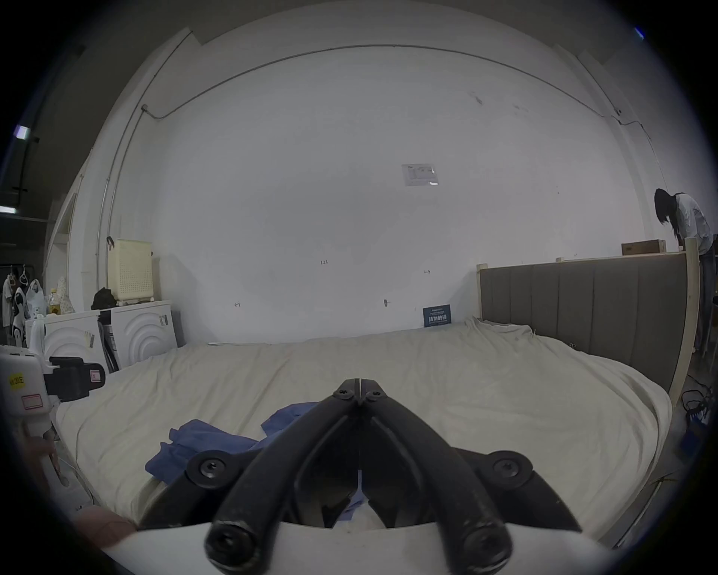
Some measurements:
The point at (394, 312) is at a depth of 4.1 feet.
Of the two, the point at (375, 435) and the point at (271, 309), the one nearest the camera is the point at (375, 435).
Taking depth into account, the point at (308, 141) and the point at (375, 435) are 5.4 feet apart.
